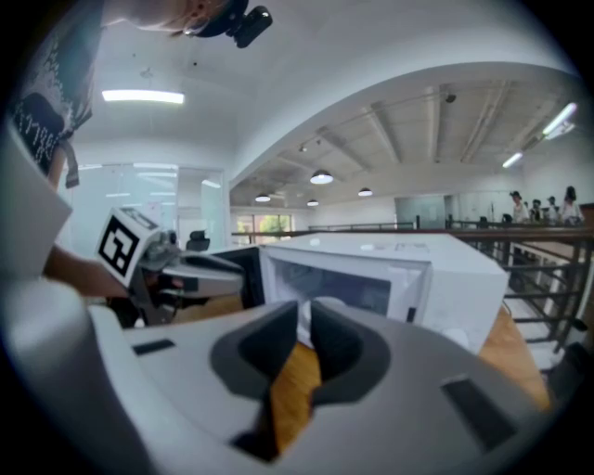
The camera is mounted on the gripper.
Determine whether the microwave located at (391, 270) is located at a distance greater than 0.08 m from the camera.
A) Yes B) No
A

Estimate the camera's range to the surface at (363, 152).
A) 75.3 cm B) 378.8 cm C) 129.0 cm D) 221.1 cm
B

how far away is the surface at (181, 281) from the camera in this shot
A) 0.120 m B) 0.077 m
A

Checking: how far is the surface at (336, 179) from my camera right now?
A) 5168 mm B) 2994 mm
A

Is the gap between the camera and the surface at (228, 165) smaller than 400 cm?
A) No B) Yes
B

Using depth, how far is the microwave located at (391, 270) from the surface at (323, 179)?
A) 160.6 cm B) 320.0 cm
B

